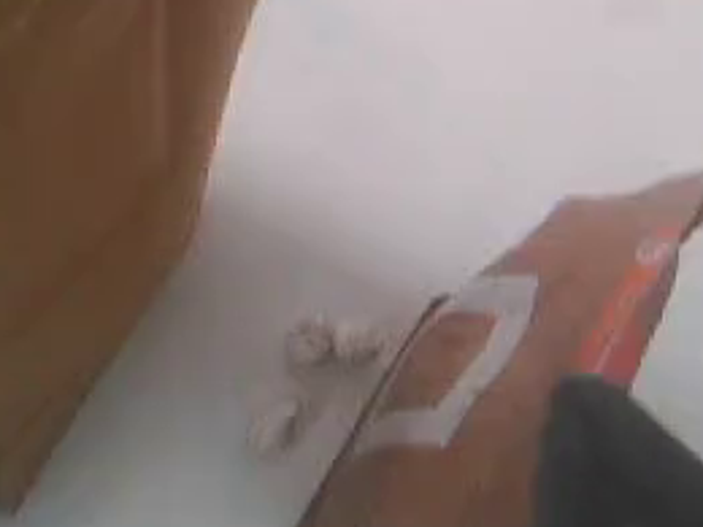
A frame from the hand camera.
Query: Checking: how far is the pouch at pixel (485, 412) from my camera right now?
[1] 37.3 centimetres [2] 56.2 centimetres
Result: [1] 37.3 centimetres
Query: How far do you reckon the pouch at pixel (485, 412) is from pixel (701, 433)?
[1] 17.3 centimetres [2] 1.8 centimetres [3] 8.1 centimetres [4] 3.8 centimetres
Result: [1] 17.3 centimetres
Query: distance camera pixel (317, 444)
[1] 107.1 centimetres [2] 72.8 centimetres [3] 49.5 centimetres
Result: [3] 49.5 centimetres
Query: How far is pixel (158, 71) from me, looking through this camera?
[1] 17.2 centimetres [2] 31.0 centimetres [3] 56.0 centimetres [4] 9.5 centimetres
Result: [2] 31.0 centimetres
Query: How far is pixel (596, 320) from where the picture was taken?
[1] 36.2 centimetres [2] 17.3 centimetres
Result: [1] 36.2 centimetres
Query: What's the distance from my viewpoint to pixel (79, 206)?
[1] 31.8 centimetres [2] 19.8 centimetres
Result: [1] 31.8 centimetres
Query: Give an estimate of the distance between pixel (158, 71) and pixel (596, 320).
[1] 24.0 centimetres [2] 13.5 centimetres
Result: [2] 13.5 centimetres
